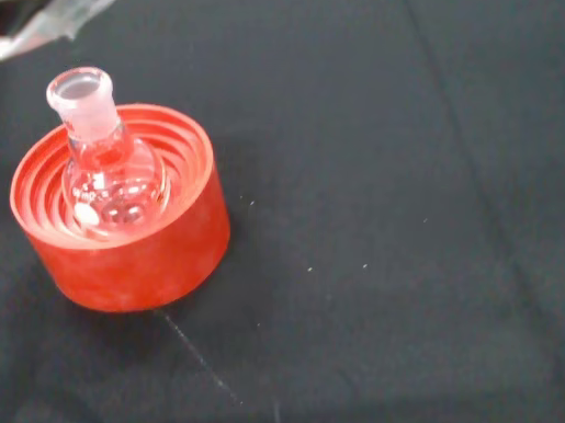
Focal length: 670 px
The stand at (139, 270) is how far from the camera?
11.6 inches
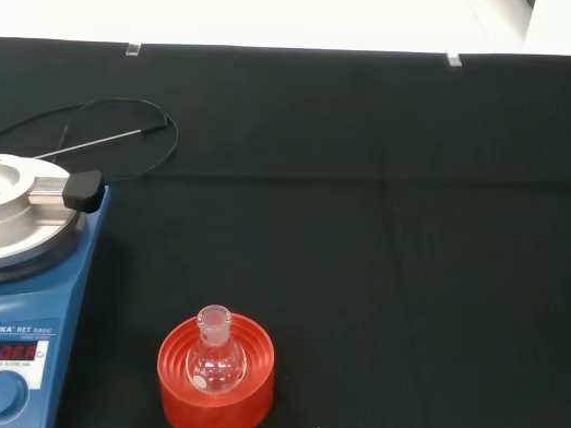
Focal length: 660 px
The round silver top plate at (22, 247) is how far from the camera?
22.5 inches
